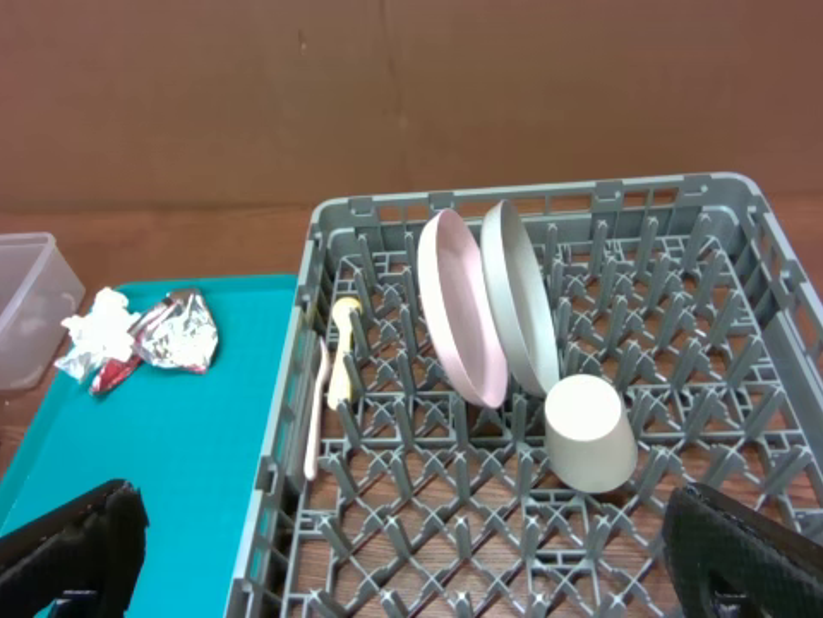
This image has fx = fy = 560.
(1) left/right distance from the fingertips to the small white cup
Solution: Right 13.7cm
(2) If we only count the gripper's forward direction, how far is the small white cup from the fingertips?
Solution: 26.8cm
